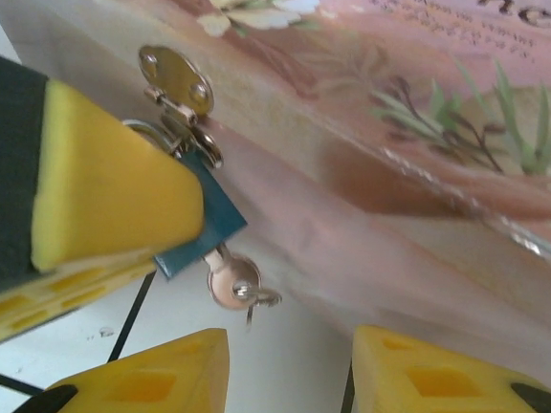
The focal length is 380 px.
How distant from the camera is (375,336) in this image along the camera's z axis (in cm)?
8.2

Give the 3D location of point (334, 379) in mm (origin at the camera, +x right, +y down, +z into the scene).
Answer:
(24, 71, 154)

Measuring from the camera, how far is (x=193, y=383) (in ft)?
0.214

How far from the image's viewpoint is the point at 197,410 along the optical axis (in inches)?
2.63

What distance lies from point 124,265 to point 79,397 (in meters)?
0.026

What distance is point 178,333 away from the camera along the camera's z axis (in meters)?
0.164

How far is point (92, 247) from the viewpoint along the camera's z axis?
6.2cm

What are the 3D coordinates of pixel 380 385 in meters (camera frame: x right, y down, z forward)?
(0.019, 0.032, 0.068)

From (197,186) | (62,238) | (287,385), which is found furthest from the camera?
(287,385)

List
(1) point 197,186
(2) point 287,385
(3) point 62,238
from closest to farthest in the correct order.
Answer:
1. (3) point 62,238
2. (1) point 197,186
3. (2) point 287,385

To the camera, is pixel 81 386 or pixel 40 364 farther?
pixel 40 364

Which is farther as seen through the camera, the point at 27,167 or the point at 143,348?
the point at 143,348

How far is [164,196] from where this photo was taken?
0.080 meters

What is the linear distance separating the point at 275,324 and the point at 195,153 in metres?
0.096

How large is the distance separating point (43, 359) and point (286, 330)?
0.104 meters

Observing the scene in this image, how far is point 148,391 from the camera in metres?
0.073

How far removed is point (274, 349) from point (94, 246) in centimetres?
11.5

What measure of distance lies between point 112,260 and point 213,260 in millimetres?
29

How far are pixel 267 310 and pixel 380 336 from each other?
3.59 inches

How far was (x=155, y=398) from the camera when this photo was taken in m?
0.073

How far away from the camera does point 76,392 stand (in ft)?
0.208

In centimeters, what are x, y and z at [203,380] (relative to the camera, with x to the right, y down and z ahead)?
(-1.3, 3.3, 7.0)

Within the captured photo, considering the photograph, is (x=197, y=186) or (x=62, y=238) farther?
(x=197, y=186)
